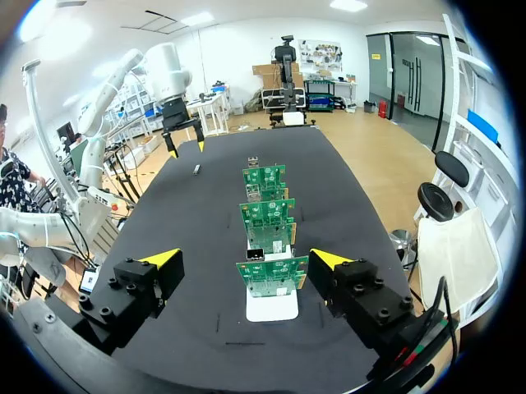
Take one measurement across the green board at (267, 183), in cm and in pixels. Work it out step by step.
Actual size ≈ 6.0 cm
Edge pixels: (245, 185), (283, 182)
Size in the image = sqrt((283 - 245)^2 + (185 - 182)^2) = 38 px
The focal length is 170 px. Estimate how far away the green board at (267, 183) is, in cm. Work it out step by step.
Depth = focal length * actual size / size in the image = 170 * 6.0 / 38 = 26.8 cm
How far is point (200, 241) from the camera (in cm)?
34.6
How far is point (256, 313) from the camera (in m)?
0.215
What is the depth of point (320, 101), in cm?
319.2
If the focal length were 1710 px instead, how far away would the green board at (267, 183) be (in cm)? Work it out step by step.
Depth = focal length * actual size / size in the image = 1710 * 6.0 / 38 = 270.0 cm
